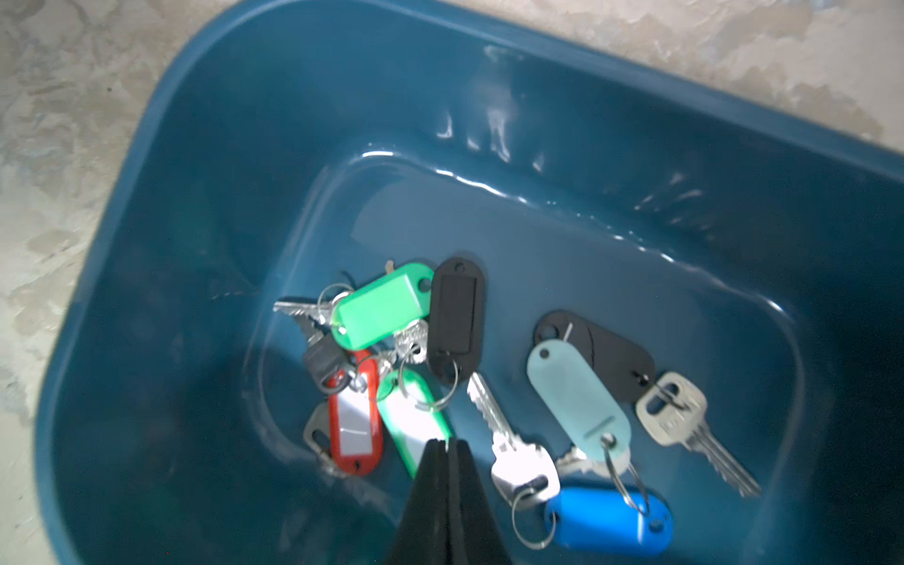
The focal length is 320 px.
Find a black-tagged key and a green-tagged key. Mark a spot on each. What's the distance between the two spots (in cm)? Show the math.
Black-tagged key: pixel (623, 363), depth ≈ 12.5 cm
Green-tagged key: pixel (378, 310), depth ≈ 12.7 cm
Gap across the image ≈ 9.9 cm
Depth gap = 12.7 - 12.5 = 0.2 cm
Total distance = √(gap across the image² + depth gap²) = √(9.9² + 0.2²) = 9.9 cm
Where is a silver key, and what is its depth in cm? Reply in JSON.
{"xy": [676, 424], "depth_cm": 12.3}
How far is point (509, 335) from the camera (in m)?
0.131
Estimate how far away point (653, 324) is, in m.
0.126
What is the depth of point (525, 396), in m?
0.130
